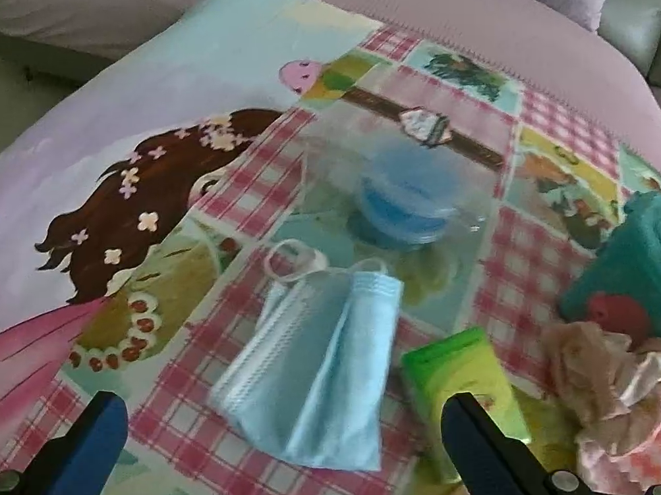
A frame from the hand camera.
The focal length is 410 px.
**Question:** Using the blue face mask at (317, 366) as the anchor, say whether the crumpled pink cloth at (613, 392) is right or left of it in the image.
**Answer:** right

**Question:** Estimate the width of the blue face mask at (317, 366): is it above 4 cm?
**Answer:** Yes

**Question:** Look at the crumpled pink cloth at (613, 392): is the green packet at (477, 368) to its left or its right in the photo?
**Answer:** left

